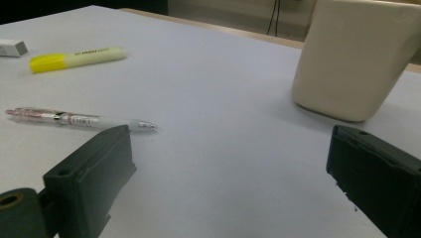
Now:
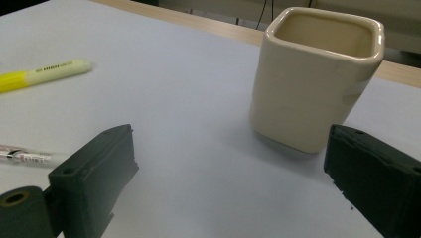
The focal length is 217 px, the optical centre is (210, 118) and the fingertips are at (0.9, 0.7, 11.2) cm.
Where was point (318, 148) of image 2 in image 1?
[364, 116]
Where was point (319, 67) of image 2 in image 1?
[377, 20]
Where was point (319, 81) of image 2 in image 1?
[376, 36]
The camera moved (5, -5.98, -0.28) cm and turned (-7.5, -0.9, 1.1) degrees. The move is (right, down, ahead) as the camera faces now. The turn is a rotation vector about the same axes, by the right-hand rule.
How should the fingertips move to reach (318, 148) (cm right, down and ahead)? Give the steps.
Same point in image 1: (364, 116)
Lens distortion: small
Without the rotation = (364, 116) rotated by (7.5, 0.9, -1.1) degrees = (371, 84)
Shift in y = 84 - 148 = -64 px
Pixels from centre = 84 - 118 = -34 px
Depth = (focal length · move down - pixels from centre · move ahead) / shift = (217 · (-5.98) - (-34) · (-0.28)) / (-64) = (-1297.66 - 9.52) / (-64) = -1307.18 / (-64) = 20.4 cm
Right of the camera = (x - centre x) · depth / focal length = (318 - 210) · 20.4 / 217 = 10.2 cm
Down from the camera = (y - centre y) · depth / focal length = (148 - 118) · 20.4 / 217 = 2.8 cm
From the fingertips = (right, down, depth) - fingertips = (10.2, 2.8, 20.4) - (0.9, 0.7, 11.2) = (9.3, 2.1, 9.2) cm
Would the fingertips close on that exact spot? no
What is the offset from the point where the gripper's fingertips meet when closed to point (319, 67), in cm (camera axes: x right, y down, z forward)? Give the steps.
Same point in image 1: (377, 20)
Lens distortion: small
Without the rotation = (377, 20) rotated by (7.5, 0.9, -1.1) degrees = (393, -22)
Shift in y = -22 - 67 = -89 px
Pixels from centre = -22 - 118 = -140 px
Depth = (focal length · move down - pixels from centre · move ahead) / shift = (217 · (-5.98) - (-140) · (-0.28)) / (-89) = (-1297.66 - 39.2) / (-89) = -1336.86 / (-89) = 15.0 cm
Right of the camera = (x - centre x) · depth / focal length = (319 - 210) · 15.0 / 217 = 7.5 cm
Down from the camera = (y - centre y) · depth / focal length = (67 - 118) · 15.0 / 217 = -3.5 cm
From the fingertips = (right, down, depth) - fingertips = (7.5, -3.5, 15.0) - (0.9, 0.7, 11.2) = (6.6, -4.2, 3.8) cm
Would the fingertips close on that exact spot? no
